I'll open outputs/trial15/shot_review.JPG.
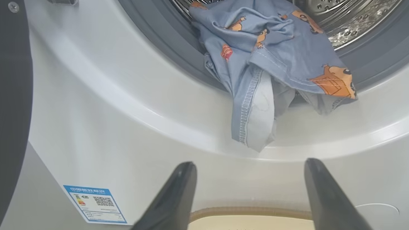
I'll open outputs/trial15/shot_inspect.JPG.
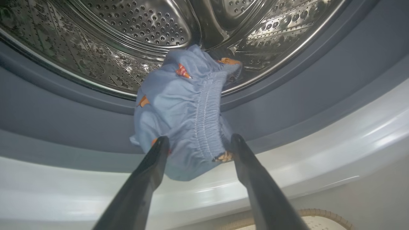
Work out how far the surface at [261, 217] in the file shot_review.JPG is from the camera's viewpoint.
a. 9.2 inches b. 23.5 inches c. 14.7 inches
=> c
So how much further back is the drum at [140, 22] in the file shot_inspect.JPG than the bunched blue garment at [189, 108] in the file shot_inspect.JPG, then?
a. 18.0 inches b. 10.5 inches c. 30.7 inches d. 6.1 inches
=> b
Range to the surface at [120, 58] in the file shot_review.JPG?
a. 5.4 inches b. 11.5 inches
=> b
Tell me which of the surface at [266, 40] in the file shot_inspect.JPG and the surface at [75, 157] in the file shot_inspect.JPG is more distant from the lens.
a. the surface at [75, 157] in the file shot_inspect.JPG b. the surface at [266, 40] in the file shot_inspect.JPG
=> b
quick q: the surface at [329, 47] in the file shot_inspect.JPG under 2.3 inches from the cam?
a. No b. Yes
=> a
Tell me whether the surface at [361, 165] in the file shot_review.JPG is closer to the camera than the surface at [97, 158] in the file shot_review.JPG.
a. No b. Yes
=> b
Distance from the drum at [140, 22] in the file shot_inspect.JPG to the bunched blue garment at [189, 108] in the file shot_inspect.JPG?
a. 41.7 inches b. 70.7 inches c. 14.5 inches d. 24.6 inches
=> c
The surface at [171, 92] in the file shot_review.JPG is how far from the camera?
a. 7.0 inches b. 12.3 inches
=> b
